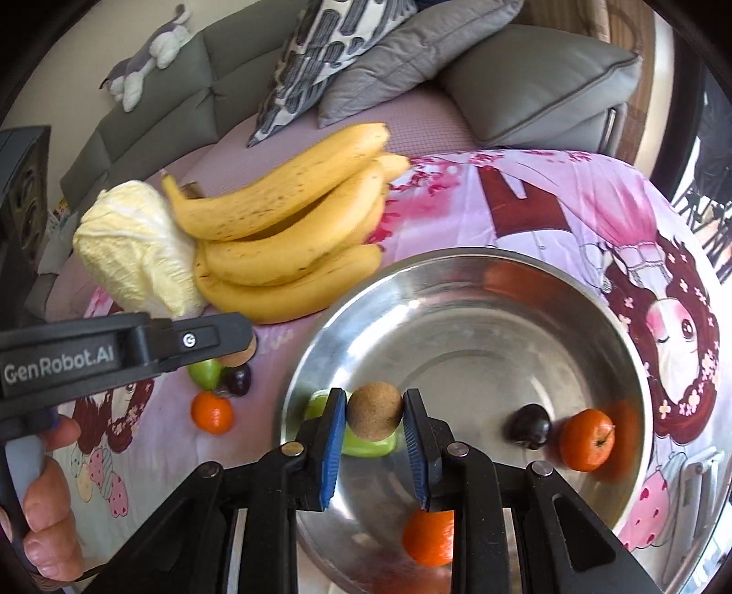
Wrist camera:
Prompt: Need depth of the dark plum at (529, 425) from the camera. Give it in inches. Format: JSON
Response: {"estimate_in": 5.3}

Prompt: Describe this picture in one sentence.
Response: A gripper holds a round brown item over a shiny metal bowl with small fruit in it, on a pink patterned cloth with bananas and a cabbage nearby and a sofa behind.

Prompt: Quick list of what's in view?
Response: Gripper, metal bowl, fruit, cabbage, patterned cloth, sofa, cushions, plush toy

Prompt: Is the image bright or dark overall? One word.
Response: Bright

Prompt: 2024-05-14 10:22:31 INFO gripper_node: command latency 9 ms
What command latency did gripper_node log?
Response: 9 ms

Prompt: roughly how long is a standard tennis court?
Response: A standard tennis court is about 23.8 metres (78 feet) long.

